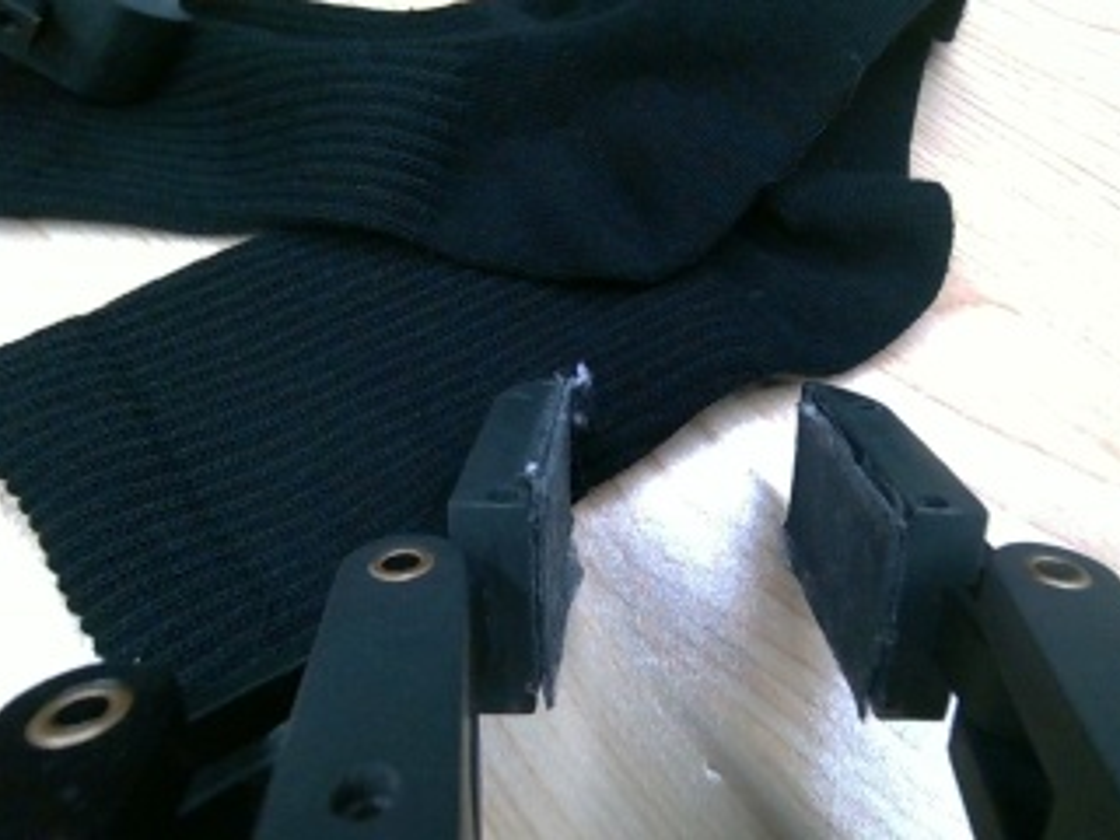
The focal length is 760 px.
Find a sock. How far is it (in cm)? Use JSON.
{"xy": [222, 428], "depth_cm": 10.1}
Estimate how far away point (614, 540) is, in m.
0.107
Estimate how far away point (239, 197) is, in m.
0.124
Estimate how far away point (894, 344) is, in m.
0.115
